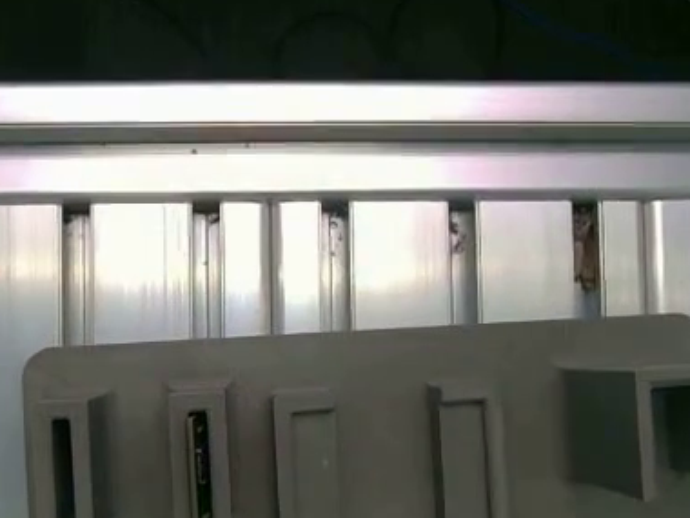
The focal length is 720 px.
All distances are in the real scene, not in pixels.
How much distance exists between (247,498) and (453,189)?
114 millimetres

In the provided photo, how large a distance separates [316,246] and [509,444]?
0.273 feet

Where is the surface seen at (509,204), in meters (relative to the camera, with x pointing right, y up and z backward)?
(0.051, 0.016, -0.236)

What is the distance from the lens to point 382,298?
225 millimetres

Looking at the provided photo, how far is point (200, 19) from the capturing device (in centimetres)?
108.1

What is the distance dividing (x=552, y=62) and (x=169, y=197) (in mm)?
1041

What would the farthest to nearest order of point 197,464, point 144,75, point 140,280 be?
point 144,75 → point 140,280 → point 197,464

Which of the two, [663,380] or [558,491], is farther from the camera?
[558,491]

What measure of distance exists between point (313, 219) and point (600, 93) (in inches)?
3.93

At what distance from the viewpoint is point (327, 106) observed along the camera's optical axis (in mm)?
230

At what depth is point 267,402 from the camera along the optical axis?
0.206m

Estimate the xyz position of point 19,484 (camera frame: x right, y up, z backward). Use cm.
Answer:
(-9.7, -6.7, -19.9)

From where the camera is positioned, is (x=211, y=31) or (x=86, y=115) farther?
(x=211, y=31)

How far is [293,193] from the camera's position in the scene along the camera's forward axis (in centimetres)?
22.6

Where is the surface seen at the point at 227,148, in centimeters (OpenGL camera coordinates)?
(-3.7, 3.5, -22.9)

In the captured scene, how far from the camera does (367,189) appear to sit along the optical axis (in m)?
0.229

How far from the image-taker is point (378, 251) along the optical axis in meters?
0.227

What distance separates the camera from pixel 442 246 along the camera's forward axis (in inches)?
9.08

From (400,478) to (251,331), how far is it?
0.062 m

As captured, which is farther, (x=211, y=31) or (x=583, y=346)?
(x=211, y=31)

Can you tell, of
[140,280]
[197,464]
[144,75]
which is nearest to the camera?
[197,464]

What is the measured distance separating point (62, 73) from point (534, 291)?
0.976 meters

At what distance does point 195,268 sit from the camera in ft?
0.721
